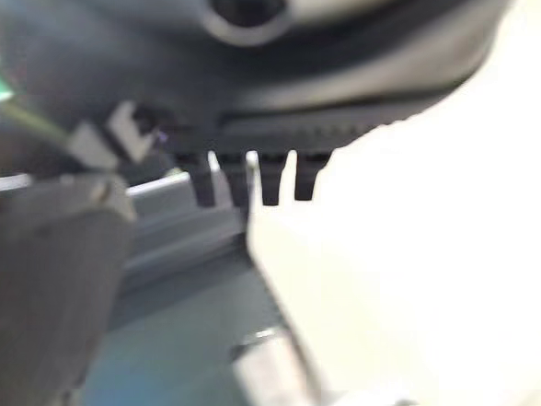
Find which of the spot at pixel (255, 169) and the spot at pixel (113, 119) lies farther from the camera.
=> the spot at pixel (255, 169)
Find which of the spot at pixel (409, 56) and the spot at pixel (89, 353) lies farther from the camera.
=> the spot at pixel (89, 353)
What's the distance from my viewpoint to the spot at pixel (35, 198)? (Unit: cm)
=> around 6.4 cm
